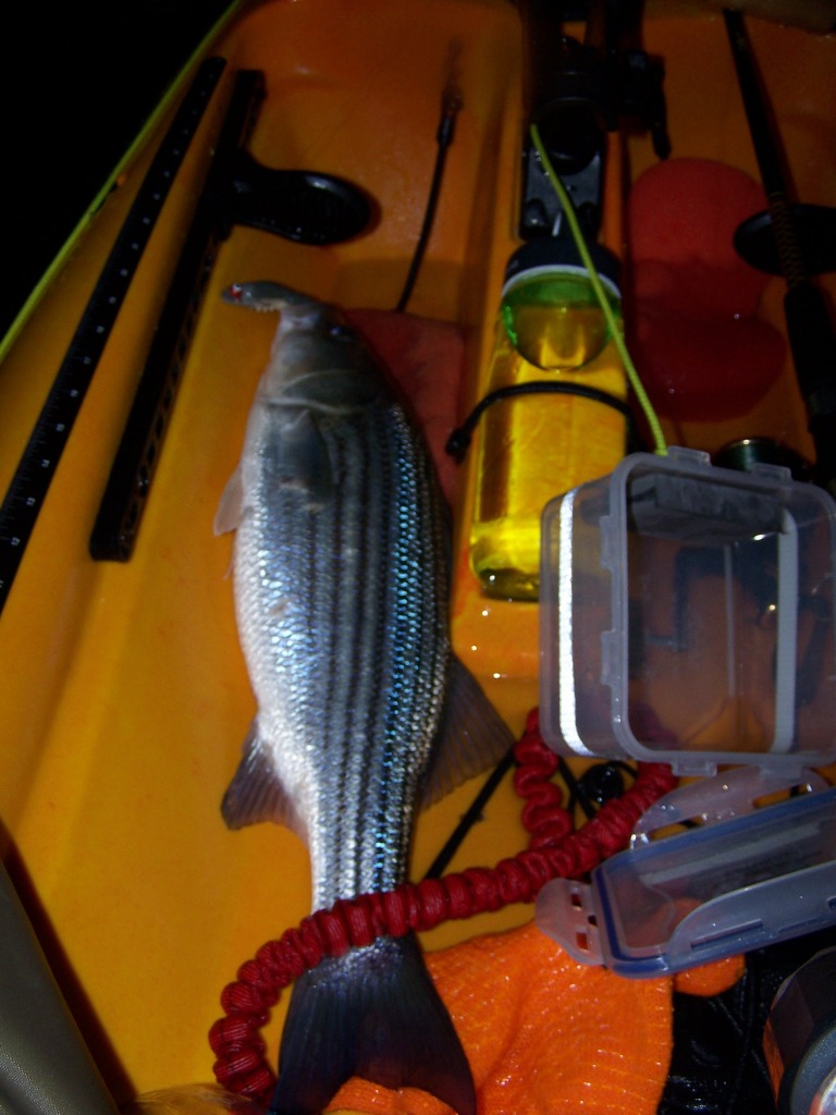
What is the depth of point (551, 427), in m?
0.696
